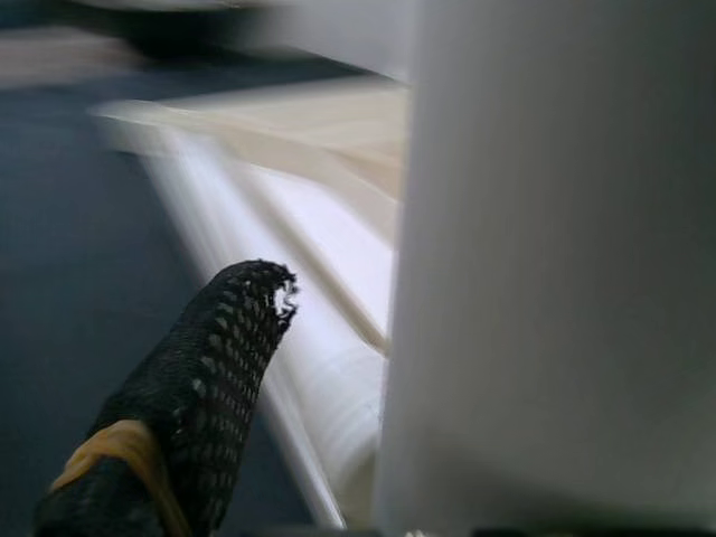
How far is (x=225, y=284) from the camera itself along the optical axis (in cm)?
8.7

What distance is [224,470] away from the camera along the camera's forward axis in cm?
6.2

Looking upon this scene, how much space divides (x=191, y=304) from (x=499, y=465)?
0.061 metres

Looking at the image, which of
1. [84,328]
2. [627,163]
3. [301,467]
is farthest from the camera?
[84,328]

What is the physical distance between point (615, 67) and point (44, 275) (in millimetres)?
310

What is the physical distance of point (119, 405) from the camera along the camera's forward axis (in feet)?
0.189

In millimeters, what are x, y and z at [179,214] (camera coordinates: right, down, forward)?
(-129, -38, 328)

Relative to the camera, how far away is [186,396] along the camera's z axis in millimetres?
57

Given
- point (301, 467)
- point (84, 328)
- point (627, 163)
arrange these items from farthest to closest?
point (84, 328) → point (301, 467) → point (627, 163)

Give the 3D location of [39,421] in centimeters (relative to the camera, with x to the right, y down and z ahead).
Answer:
(-13.1, 6.3, 18.6)

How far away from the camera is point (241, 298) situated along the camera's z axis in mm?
80

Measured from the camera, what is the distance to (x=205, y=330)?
0.068m

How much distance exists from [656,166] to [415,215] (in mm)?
29

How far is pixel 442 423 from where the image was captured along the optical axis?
67 millimetres

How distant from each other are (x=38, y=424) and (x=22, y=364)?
0.042 meters

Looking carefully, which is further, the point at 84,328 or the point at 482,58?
the point at 84,328

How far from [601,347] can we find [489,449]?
0.021 m

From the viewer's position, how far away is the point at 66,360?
214mm

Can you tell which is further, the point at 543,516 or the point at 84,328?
the point at 84,328

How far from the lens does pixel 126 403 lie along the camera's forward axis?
2.25 inches

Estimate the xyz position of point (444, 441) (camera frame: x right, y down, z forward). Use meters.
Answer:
(0.013, 0.026, 0.067)

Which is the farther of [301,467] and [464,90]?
[301,467]
